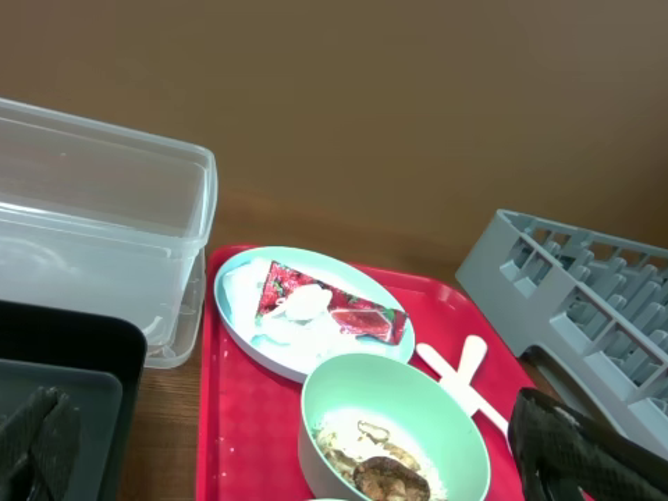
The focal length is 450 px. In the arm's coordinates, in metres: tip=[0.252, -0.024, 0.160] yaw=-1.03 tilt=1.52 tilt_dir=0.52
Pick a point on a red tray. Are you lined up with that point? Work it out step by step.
Red tray: at (248, 465)
Spot straight below the gripper: below the image
Error right in the image ≈ 0.024 m
Error up in the image ≈ 0.109 m
Image right, in the arm's axes = (cos(yaw), sin(yaw)) = (cos(-1.03), sin(-1.03)) = (0.515, -0.857)
Image up, in the arm's axes = (-sin(yaw), cos(yaw)) = (0.857, 0.515)
Move = error right * image right + error up * image up = 0.024 * (0.515, -0.857) + 0.109 * (0.857, 0.515) = (0.106, 0.036) m
Goal = tip + move = (0.252, -0.024) + (0.106, 0.036) = (0.358, 0.012) m
Length of the move = sqrt(0.106^2 + 0.036^2) = 0.112 m
Lined up (within 0.02 m)? 0.112 >= 0.02, so no
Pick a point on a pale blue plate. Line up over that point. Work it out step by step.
Pale blue plate: at (291, 362)
Spot straight below the gripper: below the image
Error right in the image ≈ 0.048 m
Error up in the image ≈ 0.198 m
Image right, in the arm's axes = (cos(yaw), sin(yaw)) = (cos(-1.03), sin(-1.03)) = (0.515, -0.857)
Image up, in the arm's axes = (-sin(yaw), cos(yaw)) = (0.857, 0.515)
Move = error right * image right + error up * image up = 0.048 * (0.515, -0.857) + 0.198 * (0.857, 0.515) = (0.194, 0.061) m
Goal = tip + move = (0.252, -0.024) + (0.194, 0.061) = (0.446, 0.037) m
Length of the move = sqrt(0.194^2 + 0.061^2) = 0.203 m
Lined up already (within 0.02 m)? 0.203 >= 0.02, so no
